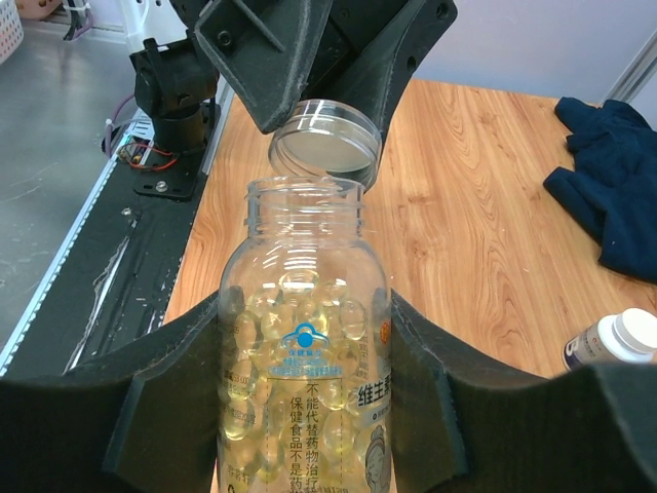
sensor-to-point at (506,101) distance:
74 cm
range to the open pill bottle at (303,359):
10 cm
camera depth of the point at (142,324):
39 cm
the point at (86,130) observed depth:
54 cm
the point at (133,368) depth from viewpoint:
8 cm
